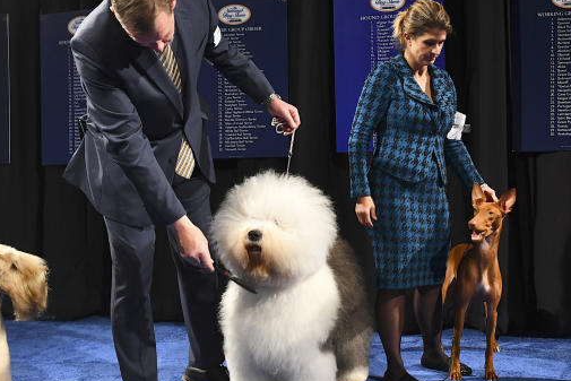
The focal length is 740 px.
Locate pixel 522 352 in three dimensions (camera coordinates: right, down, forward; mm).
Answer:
(1270, 866, 3861)

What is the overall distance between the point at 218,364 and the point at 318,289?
2.48 ft

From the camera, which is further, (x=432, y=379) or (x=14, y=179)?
(x=14, y=179)

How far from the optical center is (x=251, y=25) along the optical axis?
4699 mm

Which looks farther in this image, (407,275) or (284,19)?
(284,19)

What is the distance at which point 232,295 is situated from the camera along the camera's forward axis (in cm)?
284

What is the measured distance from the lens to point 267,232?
2575 mm

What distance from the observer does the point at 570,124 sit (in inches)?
163

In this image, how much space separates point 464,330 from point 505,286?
383mm

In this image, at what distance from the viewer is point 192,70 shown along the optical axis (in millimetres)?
2714

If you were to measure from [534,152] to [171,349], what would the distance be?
93.3 inches

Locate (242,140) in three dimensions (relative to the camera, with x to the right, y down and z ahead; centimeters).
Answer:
(-26, -31, 470)

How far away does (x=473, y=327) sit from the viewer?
4.43 metres

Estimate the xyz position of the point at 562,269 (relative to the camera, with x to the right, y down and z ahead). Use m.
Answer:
(1.62, 0.46, 4.20)

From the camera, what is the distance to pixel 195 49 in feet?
8.98

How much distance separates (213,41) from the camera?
9.56 ft

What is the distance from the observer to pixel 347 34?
14.8 feet

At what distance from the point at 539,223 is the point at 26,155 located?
3.49m

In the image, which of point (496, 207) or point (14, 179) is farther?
point (14, 179)

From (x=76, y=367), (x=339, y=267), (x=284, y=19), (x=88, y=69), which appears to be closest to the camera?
(x=88, y=69)

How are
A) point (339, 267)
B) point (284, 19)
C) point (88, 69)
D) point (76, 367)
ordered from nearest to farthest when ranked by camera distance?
point (88, 69), point (339, 267), point (76, 367), point (284, 19)

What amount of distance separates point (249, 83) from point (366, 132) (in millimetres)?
606

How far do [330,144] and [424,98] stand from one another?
1.40 meters
